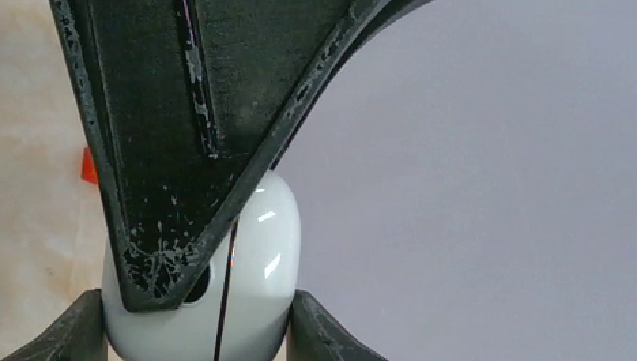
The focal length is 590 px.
Under 38 centimetres from the camera, the surface at x=430, y=352? Answer in JSON.
=> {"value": false}
What's farther from the viewpoint: the surface at x=37, y=341 or the surface at x=262, y=341? Answer in JSON.
=> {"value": "surface at x=262, y=341"}
How far is the surface at x=561, y=153 from me, looking through this camera? I need it in cm. Answer in JSON.
=> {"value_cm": 52.1}
